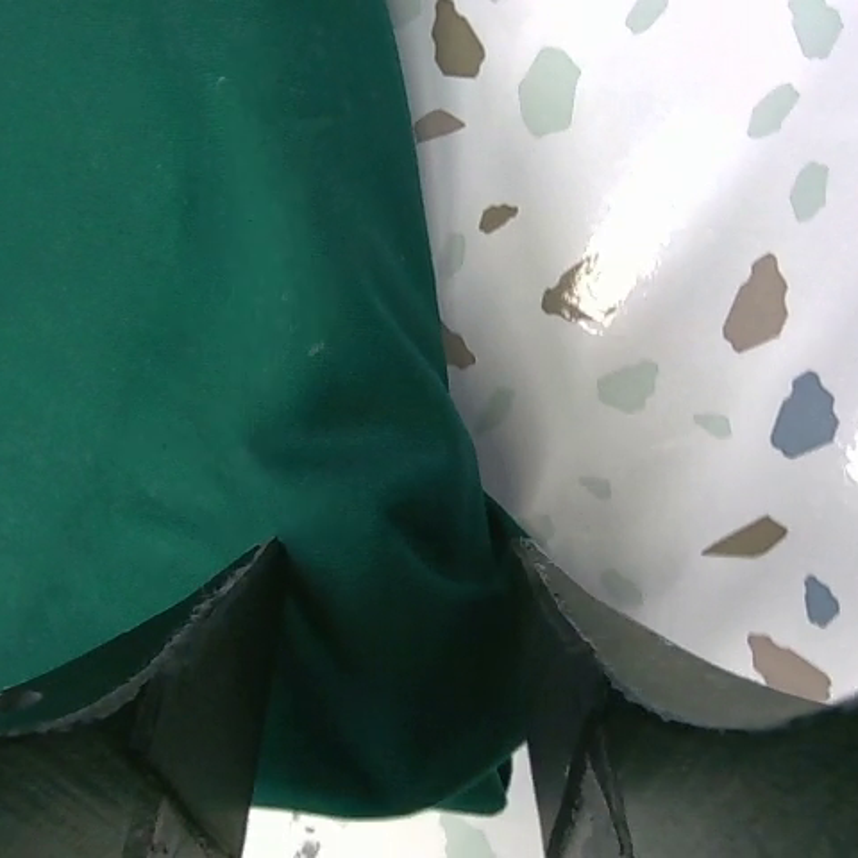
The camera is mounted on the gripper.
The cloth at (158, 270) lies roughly 91 mm from the fingertips.
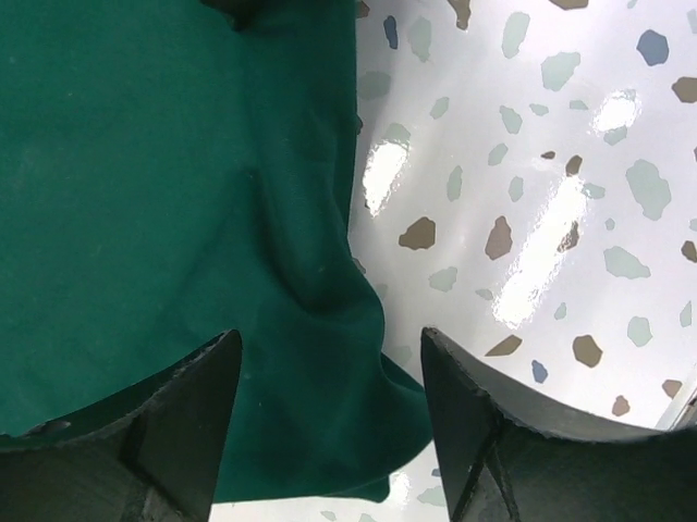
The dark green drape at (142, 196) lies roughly 99 mm from the fingertips.
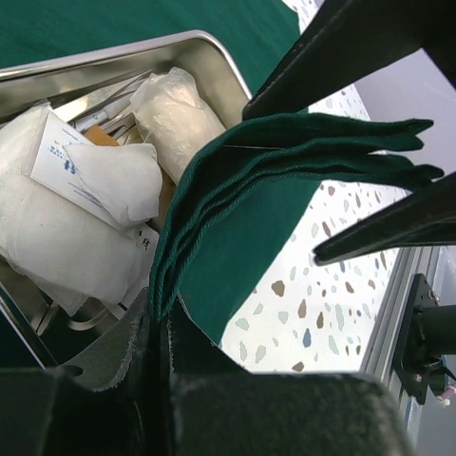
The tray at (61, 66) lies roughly 125 mm from the fingertips.
